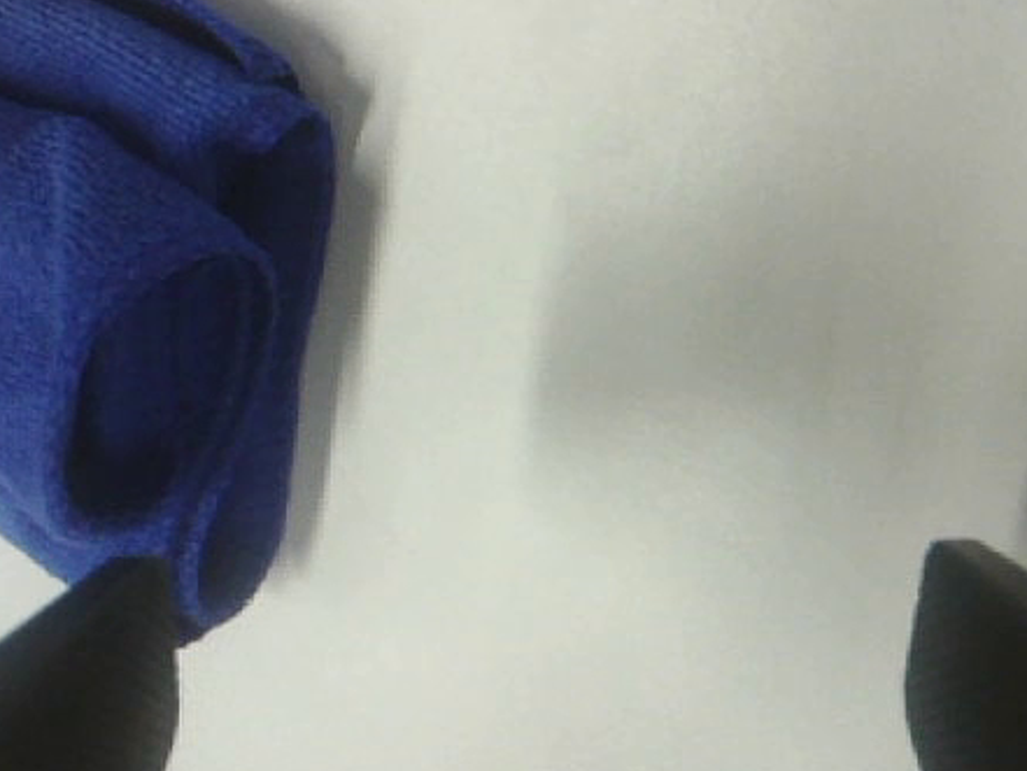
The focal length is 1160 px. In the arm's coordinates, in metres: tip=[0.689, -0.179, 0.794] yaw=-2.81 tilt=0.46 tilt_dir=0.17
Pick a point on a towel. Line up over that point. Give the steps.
Towel: at (59, 180)
Where the gripper would land: (684, 464)
Offset right in the image ≈ -0.076 m
Offset up in the image ≈ 0.039 m
Image right, in the arm's axes = (cos(yaw), sin(yaw)) = (cos(-2.81), sin(-2.81)) = (-0.946, -0.326)
Image up, in the arm's axes = (-sin(yaw), cos(yaw)) = (0.326, -0.946)
Move = offset right × image right + offset up × image up = -0.076 × (-0.946, -0.326) + 0.039 × (0.326, -0.946) = (0.085, -0.012) m
New position = tip + move = (0.689, -0.179) + (0.085, -0.012) = (0.774, -0.191) m
Length of the move = √(0.085² + (-0.012)²) = 0.086 m
Lined up before the move (within 0.02 m)? 0.086 ≥ 0.02, so no
